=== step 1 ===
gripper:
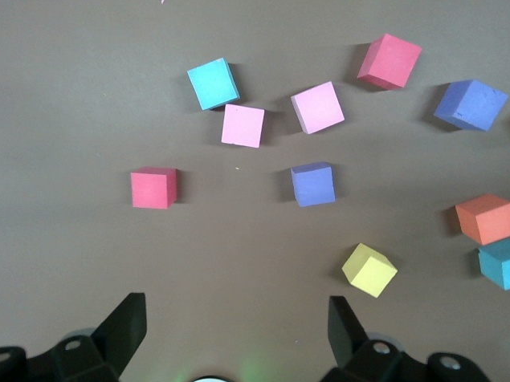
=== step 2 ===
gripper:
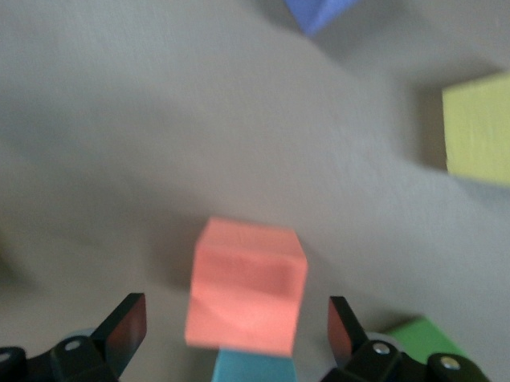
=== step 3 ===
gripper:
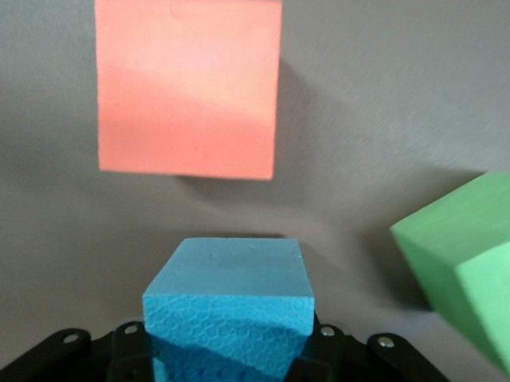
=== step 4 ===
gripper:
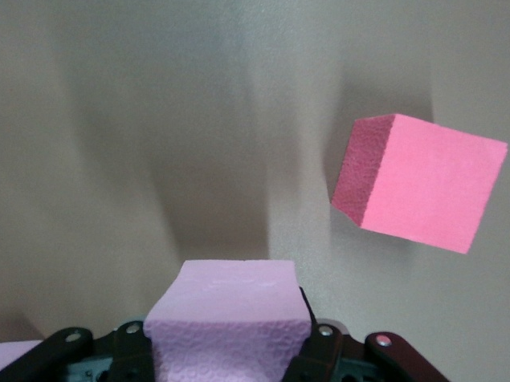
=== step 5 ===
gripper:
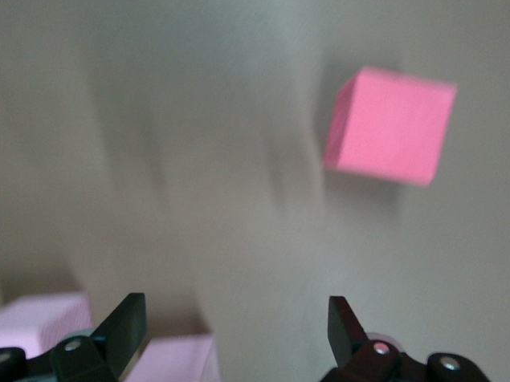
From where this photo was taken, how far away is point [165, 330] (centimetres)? 27.2
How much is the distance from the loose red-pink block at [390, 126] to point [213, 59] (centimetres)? 14.5
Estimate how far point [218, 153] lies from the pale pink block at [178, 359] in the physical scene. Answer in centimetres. 16.8
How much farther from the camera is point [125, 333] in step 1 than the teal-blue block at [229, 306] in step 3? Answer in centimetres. 2.6
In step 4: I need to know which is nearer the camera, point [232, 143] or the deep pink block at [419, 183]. deep pink block at [419, 183]
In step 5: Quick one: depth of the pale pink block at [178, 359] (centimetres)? 24.4
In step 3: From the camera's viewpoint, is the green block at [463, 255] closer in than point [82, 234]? Yes
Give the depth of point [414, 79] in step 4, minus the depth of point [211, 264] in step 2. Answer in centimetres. 3.4
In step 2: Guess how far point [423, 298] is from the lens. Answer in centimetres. 23.7
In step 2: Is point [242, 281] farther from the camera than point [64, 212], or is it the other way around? point [64, 212]
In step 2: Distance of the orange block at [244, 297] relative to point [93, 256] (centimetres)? 12.6
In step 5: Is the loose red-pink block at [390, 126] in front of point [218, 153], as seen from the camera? Yes
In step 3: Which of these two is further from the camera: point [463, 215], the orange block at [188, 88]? point [463, 215]
